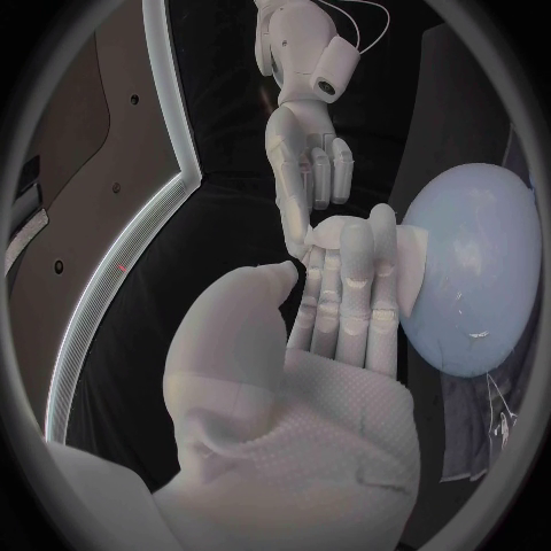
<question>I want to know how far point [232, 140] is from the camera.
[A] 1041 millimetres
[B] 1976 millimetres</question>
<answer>A</answer>
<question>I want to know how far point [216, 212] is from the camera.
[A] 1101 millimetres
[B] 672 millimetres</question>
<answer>A</answer>
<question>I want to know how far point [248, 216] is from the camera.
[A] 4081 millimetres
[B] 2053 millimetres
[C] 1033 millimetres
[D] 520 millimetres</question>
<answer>C</answer>
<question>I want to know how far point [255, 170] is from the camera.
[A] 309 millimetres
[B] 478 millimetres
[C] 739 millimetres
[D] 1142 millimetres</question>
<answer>D</answer>
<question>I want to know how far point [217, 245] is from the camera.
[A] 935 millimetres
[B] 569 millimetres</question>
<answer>A</answer>
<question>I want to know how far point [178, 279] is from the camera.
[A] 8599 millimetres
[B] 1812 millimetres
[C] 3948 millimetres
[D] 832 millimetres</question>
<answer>D</answer>
